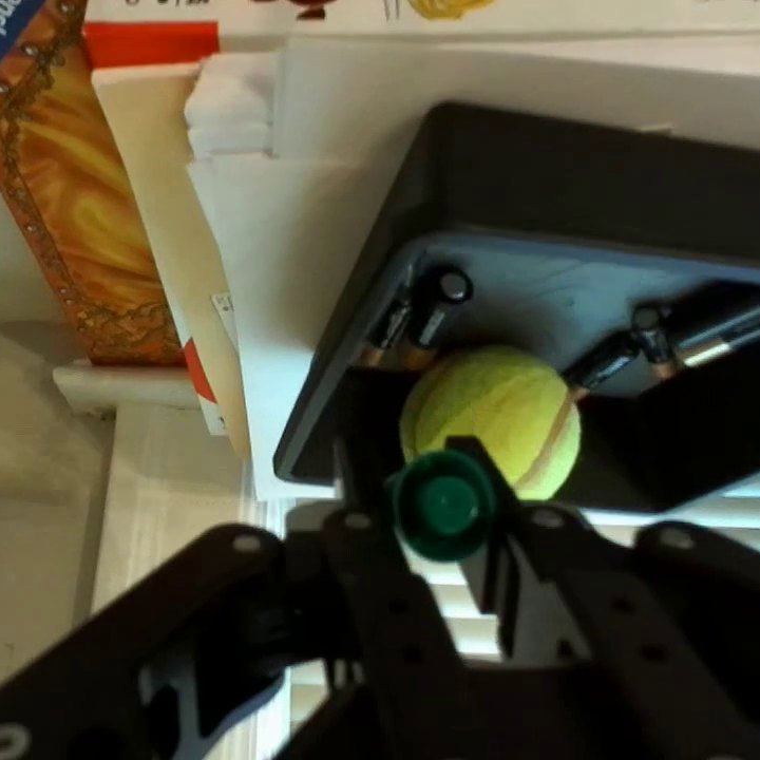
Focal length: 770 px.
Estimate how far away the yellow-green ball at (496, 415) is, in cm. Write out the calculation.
Physical size ≈ 6.0 cm
Opposite edges: (412, 389), (580, 442)
Size in pixels = √((580 - 412)² + (442 - 389)²) = 176 px
Depth = focal length × physical size / size in pixels = 770 × 6.0 / 176 = 26.2 cm
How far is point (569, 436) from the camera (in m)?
0.268
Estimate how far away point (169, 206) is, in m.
0.249
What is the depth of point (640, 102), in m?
0.187
